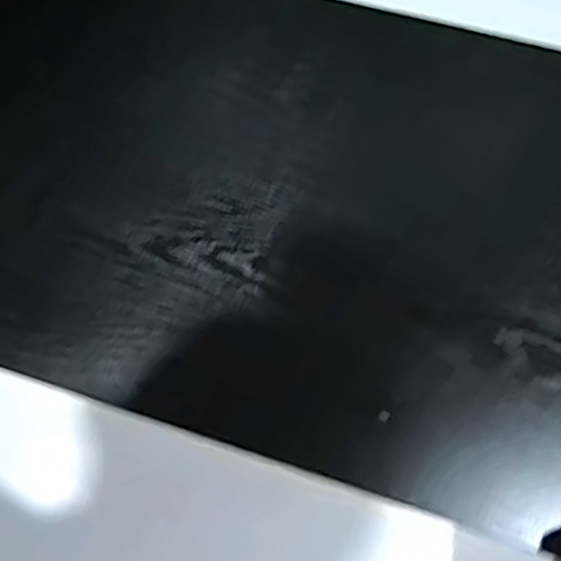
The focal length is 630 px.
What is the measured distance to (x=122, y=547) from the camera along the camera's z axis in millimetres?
519

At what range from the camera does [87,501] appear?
52.5cm

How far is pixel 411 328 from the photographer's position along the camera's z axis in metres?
0.518

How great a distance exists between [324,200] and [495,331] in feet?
0.527

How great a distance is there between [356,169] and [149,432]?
278mm

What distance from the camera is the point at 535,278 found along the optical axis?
1.709 ft

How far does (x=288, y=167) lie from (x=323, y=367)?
16.3 cm

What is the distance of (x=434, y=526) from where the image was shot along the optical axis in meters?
0.539

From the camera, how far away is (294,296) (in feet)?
1.679

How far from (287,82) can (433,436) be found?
0.998 feet

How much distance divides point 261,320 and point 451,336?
14.3 centimetres

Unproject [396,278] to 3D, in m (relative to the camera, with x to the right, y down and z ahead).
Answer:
(0.089, -0.005, 0.524)

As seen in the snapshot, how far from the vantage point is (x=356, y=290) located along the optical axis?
521mm

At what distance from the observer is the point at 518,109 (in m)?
0.550

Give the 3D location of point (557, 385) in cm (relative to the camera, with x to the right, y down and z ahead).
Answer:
(19.6, 7.1, 50.7)

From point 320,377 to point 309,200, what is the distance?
0.141 m

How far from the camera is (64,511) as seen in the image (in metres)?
0.522

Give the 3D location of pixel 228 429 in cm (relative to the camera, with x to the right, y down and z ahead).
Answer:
(-4.3, 11.2, 50.7)
